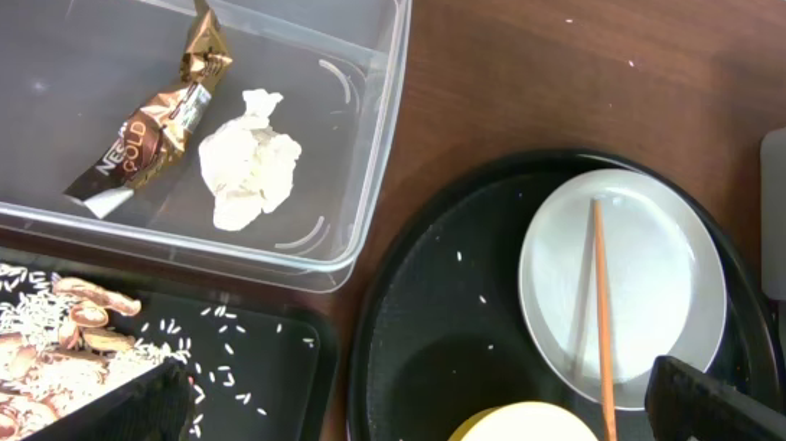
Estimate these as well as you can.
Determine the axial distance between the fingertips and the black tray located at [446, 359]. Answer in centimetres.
19 centimetres
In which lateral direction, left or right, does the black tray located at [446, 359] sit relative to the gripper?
right
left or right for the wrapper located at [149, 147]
left
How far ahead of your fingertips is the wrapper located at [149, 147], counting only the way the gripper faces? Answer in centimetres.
21 centimetres
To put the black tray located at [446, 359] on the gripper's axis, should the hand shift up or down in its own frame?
down
